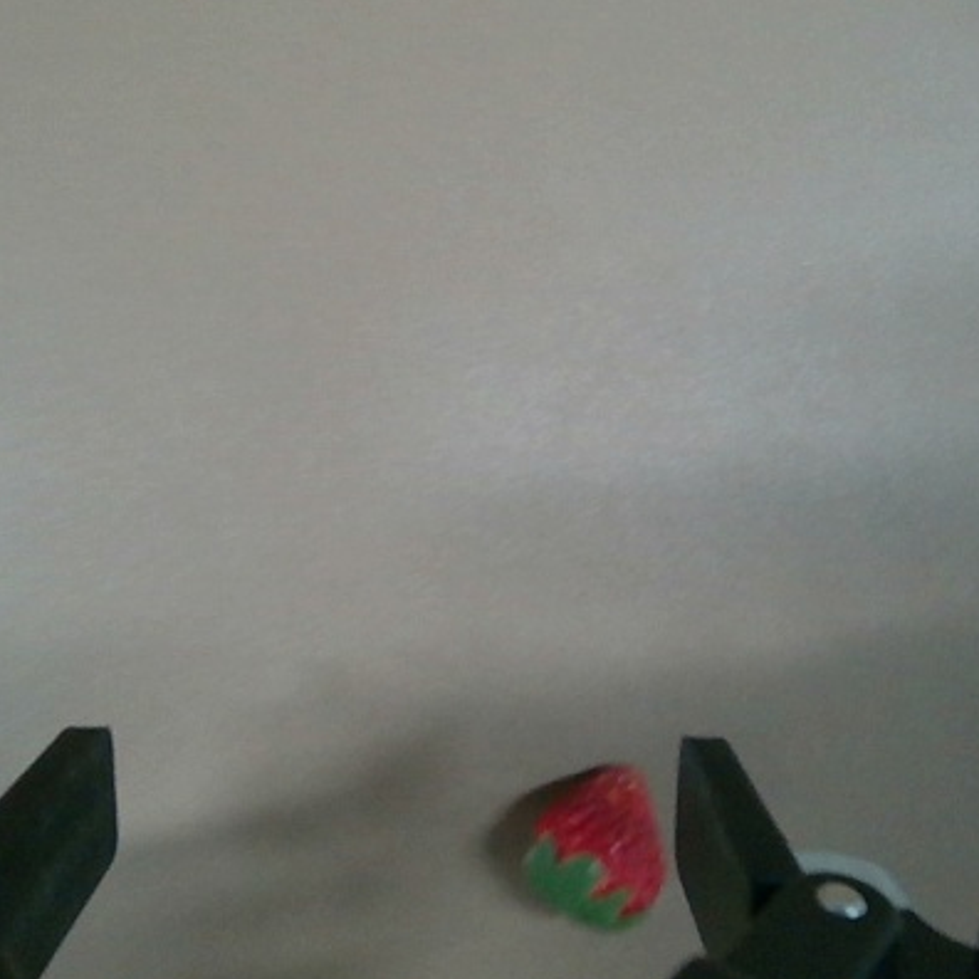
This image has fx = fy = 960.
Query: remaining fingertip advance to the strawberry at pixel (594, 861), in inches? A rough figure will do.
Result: 2 in
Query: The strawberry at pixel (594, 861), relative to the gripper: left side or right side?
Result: right
